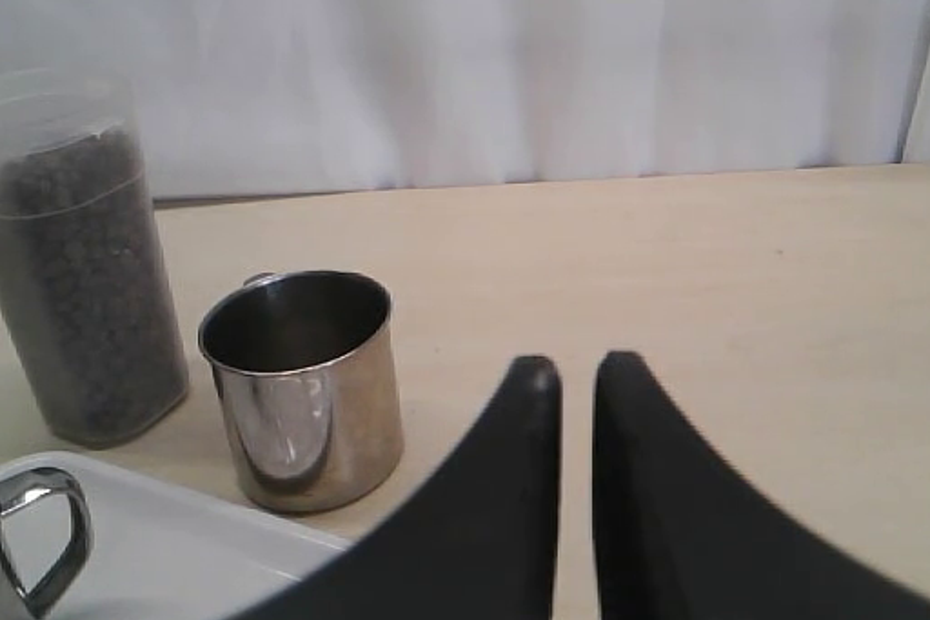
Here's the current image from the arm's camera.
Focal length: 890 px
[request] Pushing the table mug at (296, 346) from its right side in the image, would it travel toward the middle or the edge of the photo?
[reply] the edge
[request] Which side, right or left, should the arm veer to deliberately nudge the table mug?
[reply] left
